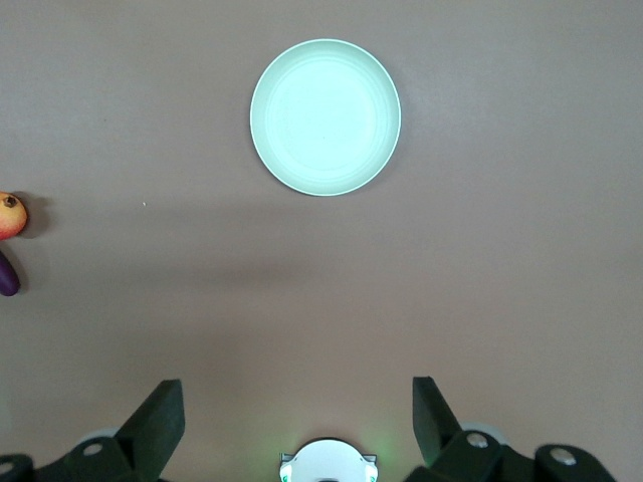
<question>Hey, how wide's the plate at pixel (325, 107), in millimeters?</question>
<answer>Just about 226 mm.</answer>
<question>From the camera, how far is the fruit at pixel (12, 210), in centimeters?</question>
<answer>The camera is 59.6 cm from the fruit at pixel (12, 210).</answer>
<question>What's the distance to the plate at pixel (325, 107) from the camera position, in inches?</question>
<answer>Around 23.3 in.</answer>
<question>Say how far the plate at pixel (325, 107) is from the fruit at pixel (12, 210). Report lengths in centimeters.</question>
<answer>approx 50.8 cm</answer>
